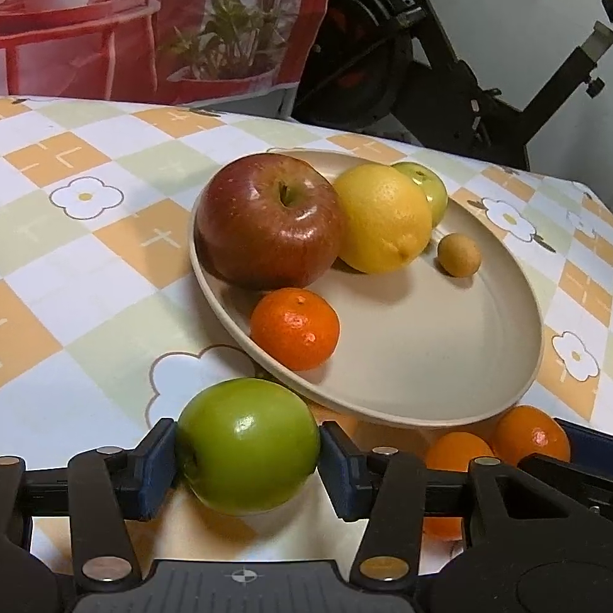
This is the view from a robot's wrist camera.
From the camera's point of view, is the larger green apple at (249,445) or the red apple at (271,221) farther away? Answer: The red apple.
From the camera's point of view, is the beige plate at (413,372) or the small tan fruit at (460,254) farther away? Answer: The small tan fruit.
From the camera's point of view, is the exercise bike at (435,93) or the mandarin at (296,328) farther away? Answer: The exercise bike.
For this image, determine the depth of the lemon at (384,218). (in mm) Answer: 211 millimetres.
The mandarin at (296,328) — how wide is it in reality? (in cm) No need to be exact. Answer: 4 centimetres.
